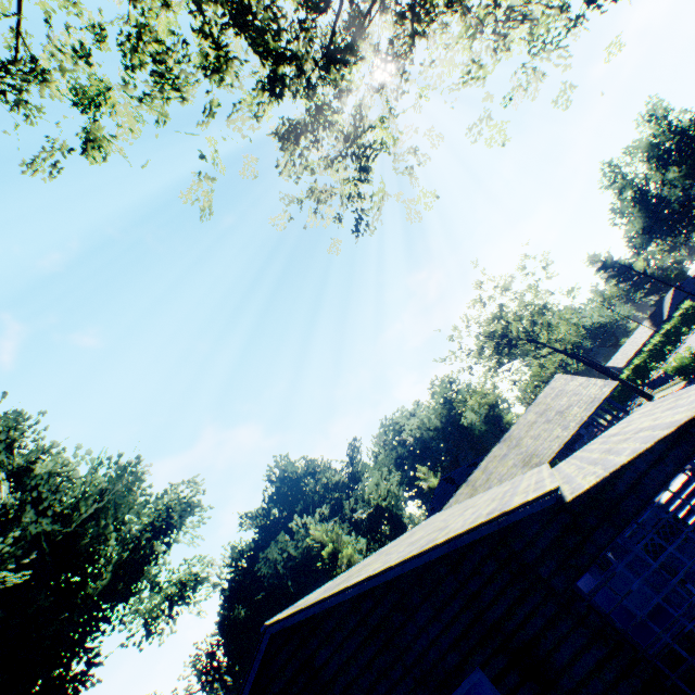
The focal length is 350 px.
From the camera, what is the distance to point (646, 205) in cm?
7688

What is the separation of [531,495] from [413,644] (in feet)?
12.2

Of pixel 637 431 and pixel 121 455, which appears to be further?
pixel 121 455

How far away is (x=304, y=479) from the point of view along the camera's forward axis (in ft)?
162

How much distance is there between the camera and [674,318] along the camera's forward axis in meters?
54.2

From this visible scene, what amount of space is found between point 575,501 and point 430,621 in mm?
3604

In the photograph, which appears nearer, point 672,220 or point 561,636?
point 561,636

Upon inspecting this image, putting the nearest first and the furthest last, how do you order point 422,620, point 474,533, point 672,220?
point 474,533
point 422,620
point 672,220

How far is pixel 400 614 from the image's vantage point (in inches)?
273

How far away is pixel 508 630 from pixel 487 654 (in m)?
0.59

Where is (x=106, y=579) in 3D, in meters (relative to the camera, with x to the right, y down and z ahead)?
(-18.02, 17.37, 26.03)

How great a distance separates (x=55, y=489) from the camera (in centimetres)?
2481

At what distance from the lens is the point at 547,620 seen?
5.86 metres

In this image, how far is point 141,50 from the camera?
391 inches

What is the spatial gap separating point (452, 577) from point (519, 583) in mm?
1179

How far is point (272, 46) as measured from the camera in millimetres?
7207

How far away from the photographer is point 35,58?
8242 millimetres

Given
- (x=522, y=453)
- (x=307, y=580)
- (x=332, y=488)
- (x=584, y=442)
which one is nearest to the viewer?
(x=522, y=453)

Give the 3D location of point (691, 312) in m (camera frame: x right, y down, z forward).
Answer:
(53.10, -5.45, 53.69)

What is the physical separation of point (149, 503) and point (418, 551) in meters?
33.3

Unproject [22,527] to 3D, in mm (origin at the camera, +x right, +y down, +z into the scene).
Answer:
(-20576, 11370, 21984)

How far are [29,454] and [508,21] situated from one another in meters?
36.9

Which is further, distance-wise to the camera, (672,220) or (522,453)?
(672,220)
